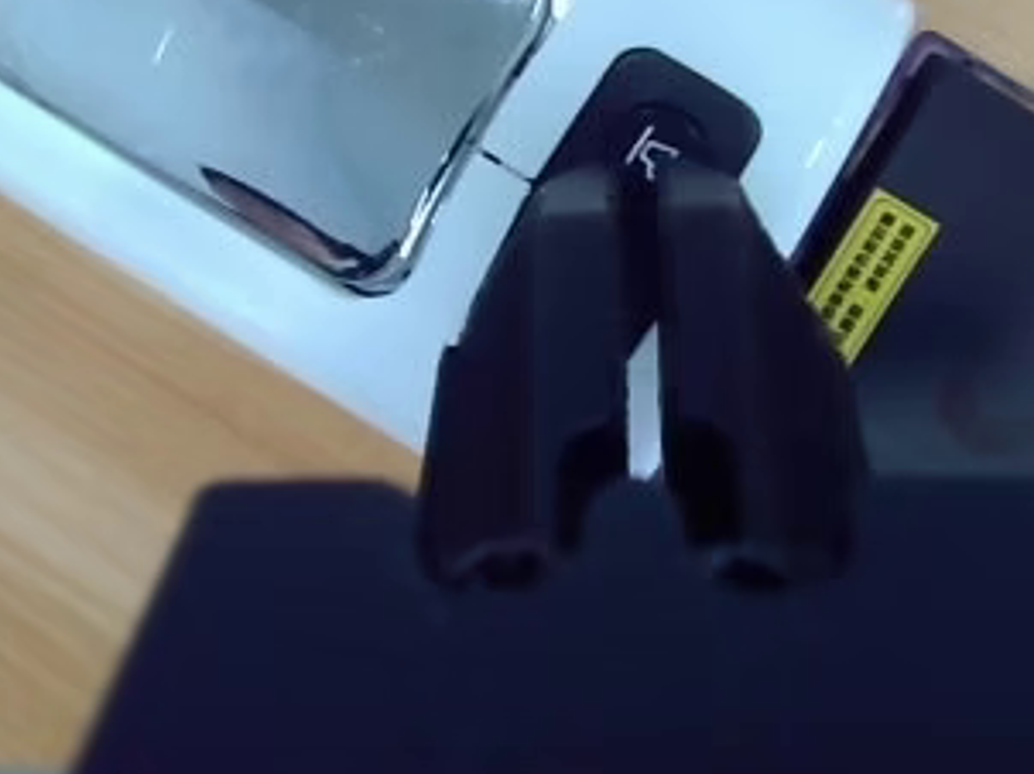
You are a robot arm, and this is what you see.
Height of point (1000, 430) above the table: 167 millimeters
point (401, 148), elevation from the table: 221 millimeters
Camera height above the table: 342 millimeters
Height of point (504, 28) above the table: 220 millimeters
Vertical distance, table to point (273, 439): 0 millimeters
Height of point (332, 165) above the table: 220 millimeters
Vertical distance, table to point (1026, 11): 0 millimeters
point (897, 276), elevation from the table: 168 millimeters
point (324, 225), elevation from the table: 218 millimeters
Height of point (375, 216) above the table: 219 millimeters
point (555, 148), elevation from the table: 220 millimeters
